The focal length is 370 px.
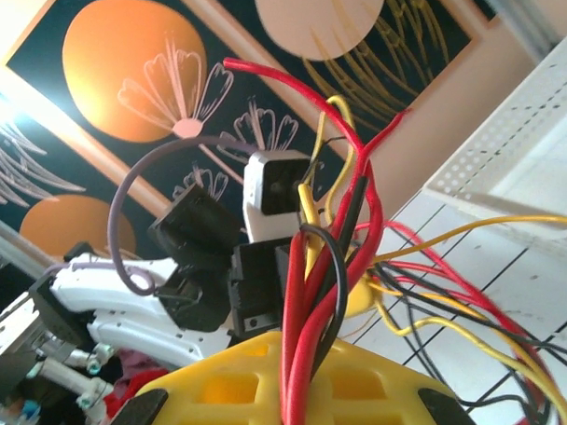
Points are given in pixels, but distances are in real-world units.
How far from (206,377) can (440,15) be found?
84.1cm

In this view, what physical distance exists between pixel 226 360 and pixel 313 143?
2.313 feet

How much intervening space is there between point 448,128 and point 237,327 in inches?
27.00

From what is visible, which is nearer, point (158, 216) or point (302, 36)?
point (302, 36)

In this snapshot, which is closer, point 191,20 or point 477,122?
point 191,20

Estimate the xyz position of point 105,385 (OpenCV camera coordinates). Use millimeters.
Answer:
(-570, 556, 1170)

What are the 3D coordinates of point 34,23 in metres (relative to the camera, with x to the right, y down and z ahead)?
(-0.447, -0.339, 0.656)

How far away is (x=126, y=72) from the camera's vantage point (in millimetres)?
687

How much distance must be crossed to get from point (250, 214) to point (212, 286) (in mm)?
122

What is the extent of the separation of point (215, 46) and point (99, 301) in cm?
50.1

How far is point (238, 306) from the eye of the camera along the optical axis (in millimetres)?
252

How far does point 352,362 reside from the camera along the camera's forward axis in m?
0.072

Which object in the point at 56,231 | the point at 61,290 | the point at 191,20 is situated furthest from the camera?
the point at 56,231

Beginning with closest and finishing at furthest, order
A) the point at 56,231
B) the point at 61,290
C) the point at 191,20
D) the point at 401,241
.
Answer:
the point at 61,290, the point at 401,241, the point at 191,20, the point at 56,231

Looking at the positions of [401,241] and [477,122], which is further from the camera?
[477,122]

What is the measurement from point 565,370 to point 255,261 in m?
0.279

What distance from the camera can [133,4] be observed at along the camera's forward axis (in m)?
0.663

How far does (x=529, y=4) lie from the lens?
2.304ft

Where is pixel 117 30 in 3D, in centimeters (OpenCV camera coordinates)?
(-30.4, -33.4, 67.0)

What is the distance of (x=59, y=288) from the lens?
45.1 centimetres

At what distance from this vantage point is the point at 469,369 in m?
0.372

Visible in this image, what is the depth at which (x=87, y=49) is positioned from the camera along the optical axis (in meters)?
0.673

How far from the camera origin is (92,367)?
1175 millimetres
